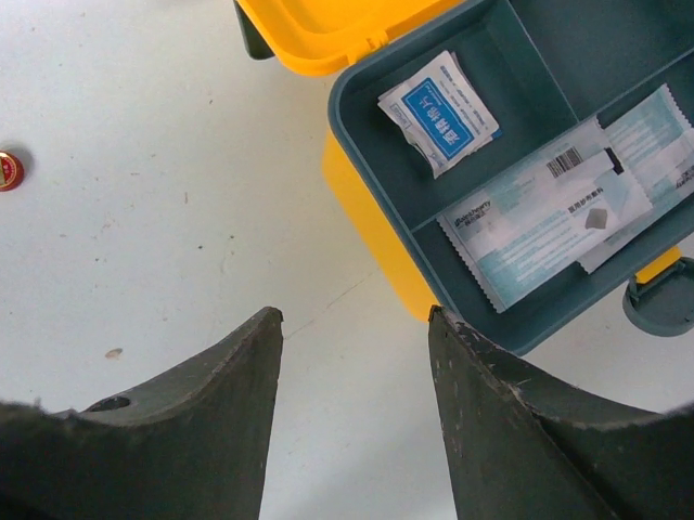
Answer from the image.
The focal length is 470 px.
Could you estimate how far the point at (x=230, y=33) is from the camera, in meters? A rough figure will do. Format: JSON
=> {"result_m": 0.33}
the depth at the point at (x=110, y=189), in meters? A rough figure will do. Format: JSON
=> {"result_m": 0.32}
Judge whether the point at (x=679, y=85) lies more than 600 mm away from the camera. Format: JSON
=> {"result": false}
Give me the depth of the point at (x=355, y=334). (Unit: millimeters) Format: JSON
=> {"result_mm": 337}
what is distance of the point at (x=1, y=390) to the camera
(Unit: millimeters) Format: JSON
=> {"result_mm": 308}
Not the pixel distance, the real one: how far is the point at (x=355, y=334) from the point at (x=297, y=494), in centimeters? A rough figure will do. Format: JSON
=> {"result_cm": 12}
